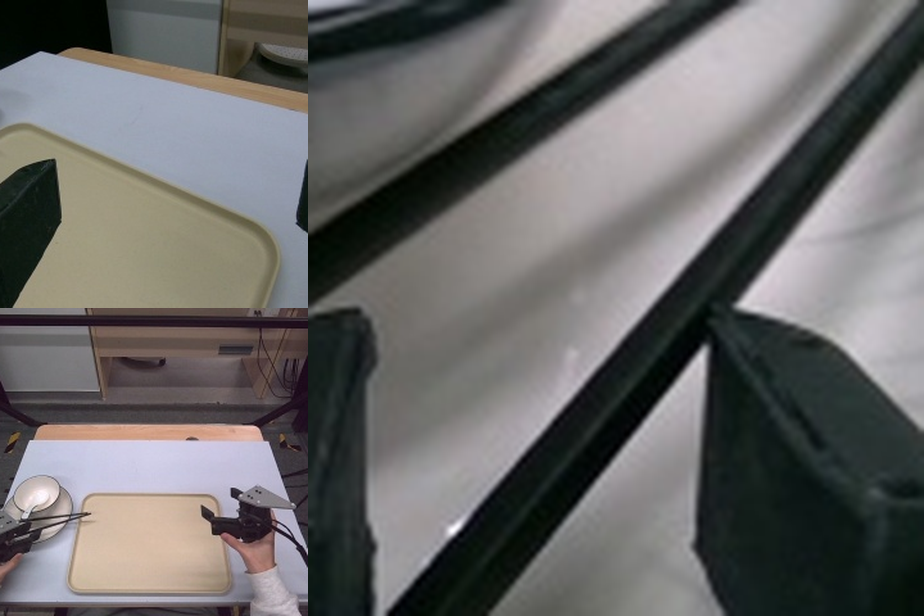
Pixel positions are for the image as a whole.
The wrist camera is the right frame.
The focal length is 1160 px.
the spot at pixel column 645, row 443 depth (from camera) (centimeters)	13.4
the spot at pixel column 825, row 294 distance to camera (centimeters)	14.4
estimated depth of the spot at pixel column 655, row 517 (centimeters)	12.9
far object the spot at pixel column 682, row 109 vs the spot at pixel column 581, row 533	spot at pixel column 682, row 109
